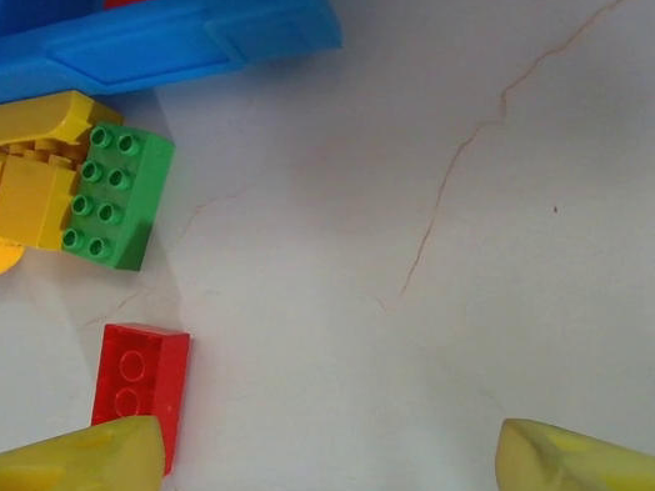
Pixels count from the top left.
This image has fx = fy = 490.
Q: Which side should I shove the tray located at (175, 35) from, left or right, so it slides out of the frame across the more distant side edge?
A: left
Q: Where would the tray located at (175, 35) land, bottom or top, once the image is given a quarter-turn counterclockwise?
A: bottom
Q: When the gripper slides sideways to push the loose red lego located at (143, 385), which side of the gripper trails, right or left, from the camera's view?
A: right
